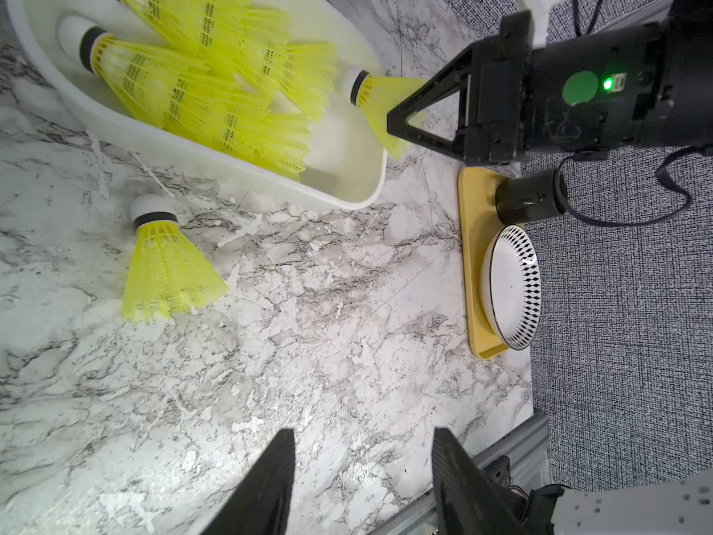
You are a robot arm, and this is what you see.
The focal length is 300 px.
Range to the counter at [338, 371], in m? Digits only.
0.318

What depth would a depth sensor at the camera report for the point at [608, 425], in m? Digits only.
0.590

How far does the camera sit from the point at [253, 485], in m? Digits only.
0.068

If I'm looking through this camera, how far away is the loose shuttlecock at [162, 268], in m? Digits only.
0.195

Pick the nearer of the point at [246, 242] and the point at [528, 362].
point at [246, 242]

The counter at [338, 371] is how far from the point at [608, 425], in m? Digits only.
0.620

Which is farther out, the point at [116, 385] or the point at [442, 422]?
point at [442, 422]

